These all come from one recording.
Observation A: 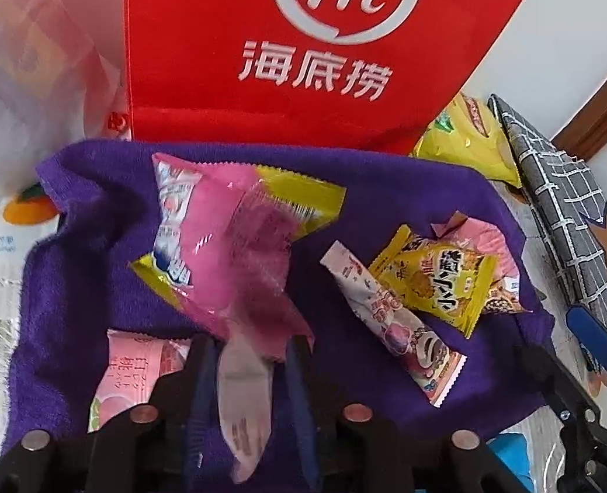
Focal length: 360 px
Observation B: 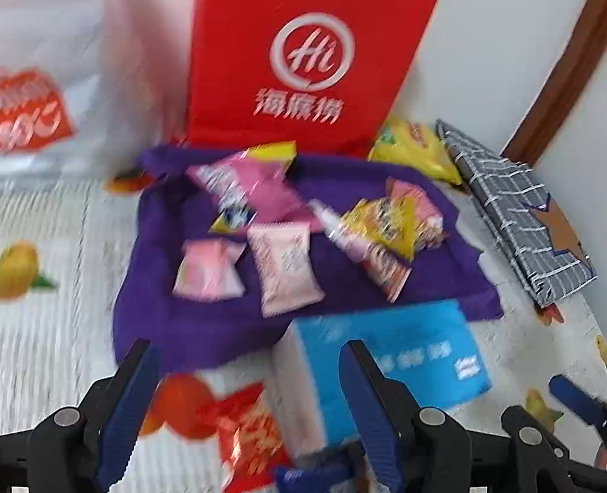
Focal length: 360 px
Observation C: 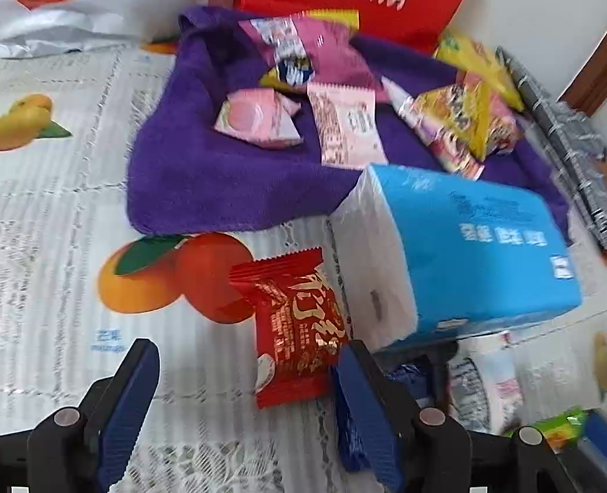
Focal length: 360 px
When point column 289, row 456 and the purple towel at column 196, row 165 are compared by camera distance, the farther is the purple towel at column 196, row 165.
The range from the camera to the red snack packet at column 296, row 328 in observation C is 15.3cm.
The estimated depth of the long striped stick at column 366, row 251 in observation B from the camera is 34.2cm.
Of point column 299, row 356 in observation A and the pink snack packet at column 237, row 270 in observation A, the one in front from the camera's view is point column 299, row 356 in observation A.
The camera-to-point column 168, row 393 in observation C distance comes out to 14.3cm.
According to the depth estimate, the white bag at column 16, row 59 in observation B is 18.0cm from the camera.
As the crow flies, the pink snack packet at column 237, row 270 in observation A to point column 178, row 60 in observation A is 12.2cm.
